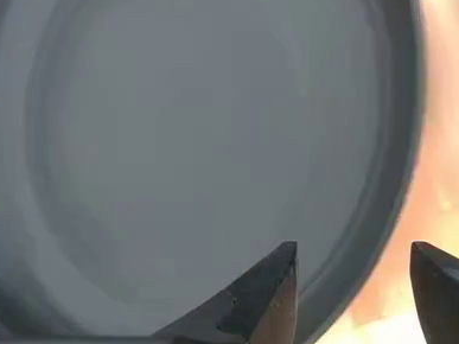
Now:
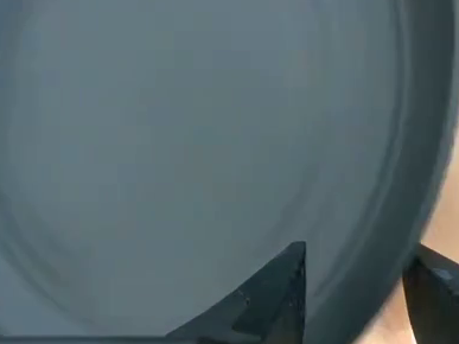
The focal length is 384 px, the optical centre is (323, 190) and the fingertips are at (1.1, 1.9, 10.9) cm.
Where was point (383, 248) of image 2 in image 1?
[358, 254]
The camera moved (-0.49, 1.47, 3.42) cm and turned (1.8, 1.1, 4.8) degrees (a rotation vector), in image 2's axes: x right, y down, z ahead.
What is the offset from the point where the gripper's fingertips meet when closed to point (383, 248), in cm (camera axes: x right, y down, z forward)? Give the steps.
In image 1: (358, 254)
Lens distortion: small
With the camera's turn undone = (358, 254) rotated by (-1.8, -1.1, -4.8) degrees = (357, 263)
Disparity in x = 357 − 383 = -26 px
Pixels from centre = 357 − 323 = 34 px
Depth = (focal length × move right − pixels from centre × move ahead) / disparity = (384 × (-0.49) − 34 × 3.42) / (-26) = (-188.16 − 116.28) / (-26) = -304.44 / (-26) = 11.7 cm
Right of the camera = (x − centre x) × depth / focal length = (383 − 323) × 11.7 / 384 = 1.8 cm
Down from the camera = (y − centre y) × depth / focal length = (248 − 190) × 11.7 / 384 = 1.8 cm
From the fingertips = (right, down, depth) − fingertips = (1.8, 1.8, 11.7) − (1.1, 1.9, 10.9) = (0.7, -0.1, 0.8) cm
Would closing now pinch that exact spot? maybe
